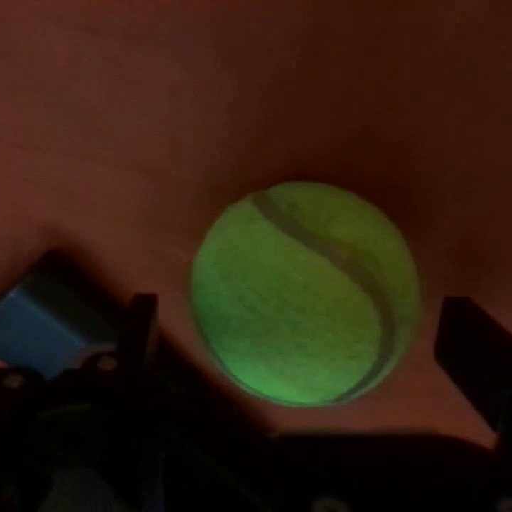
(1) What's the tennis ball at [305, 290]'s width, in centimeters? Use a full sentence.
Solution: Width-wise, the tennis ball at [305, 290] comes in at 5.7 centimeters.
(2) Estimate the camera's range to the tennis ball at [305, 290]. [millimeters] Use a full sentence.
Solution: The distance between the lens and the tennis ball at [305, 290] is 121 millimeters.
